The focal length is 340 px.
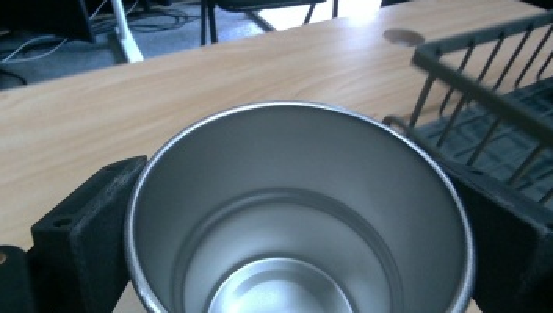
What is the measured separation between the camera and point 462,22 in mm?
468

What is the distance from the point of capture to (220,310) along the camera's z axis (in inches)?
4.29

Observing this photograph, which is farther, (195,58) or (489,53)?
(489,53)

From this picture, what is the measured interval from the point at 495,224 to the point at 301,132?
0.05 meters

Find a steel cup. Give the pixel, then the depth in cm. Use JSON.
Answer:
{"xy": [298, 237], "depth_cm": 11.6}

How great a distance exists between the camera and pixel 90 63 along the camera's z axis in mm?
1485

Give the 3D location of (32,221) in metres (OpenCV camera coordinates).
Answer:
(-0.158, 0.042, 0.207)

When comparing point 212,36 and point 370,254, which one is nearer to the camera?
point 370,254

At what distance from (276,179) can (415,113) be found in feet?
0.42

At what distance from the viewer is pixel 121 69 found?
13.63 inches

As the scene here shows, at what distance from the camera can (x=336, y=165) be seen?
0.324 ft

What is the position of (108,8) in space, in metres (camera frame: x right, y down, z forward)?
(-0.869, -0.767, 1.709)

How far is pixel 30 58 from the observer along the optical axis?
1.49m

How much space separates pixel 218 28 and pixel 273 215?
1770mm

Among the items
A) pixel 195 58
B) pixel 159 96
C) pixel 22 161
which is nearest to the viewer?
pixel 22 161

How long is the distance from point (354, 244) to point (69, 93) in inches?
12.40

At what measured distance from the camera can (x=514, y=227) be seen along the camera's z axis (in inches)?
2.72

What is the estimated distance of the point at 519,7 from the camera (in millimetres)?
516
